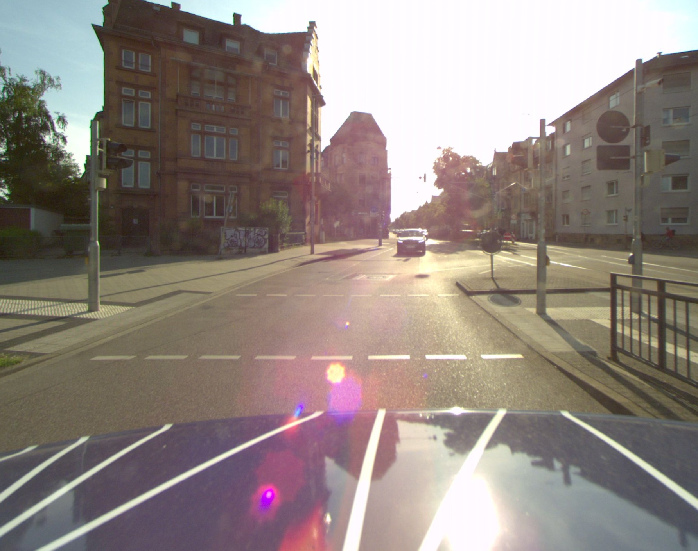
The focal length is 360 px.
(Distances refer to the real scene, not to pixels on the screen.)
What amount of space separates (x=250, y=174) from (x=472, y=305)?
19.4 metres

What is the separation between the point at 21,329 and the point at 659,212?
39.4 metres

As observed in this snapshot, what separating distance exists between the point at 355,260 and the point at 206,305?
11.1 metres

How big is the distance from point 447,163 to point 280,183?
27.0m

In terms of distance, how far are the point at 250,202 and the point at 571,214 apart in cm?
3686

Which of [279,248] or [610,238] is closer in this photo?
[279,248]

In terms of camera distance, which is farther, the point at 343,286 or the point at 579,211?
the point at 579,211

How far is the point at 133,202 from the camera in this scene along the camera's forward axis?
22.4 meters

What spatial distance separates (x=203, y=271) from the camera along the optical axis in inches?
524

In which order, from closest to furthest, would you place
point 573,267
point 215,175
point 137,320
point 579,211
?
point 137,320
point 573,267
point 215,175
point 579,211

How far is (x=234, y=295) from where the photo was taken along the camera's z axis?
383 inches

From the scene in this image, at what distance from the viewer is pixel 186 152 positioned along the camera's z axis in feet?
70.8

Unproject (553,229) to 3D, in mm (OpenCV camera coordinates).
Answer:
(27216, -5983, 44258)

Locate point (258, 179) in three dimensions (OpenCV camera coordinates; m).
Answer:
(-6.09, -6.63, 24.44)

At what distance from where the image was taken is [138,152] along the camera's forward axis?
73.2ft

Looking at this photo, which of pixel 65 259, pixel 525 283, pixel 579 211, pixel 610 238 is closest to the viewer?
pixel 525 283

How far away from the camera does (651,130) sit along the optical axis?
27387 millimetres

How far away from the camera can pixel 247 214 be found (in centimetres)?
2345

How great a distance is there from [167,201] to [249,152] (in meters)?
5.78

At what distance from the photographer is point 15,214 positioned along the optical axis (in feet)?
66.7

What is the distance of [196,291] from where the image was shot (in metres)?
10.1

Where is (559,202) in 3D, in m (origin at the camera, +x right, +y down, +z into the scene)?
(27.07, -9.28, 42.33)

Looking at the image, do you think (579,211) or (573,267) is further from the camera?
(579,211)
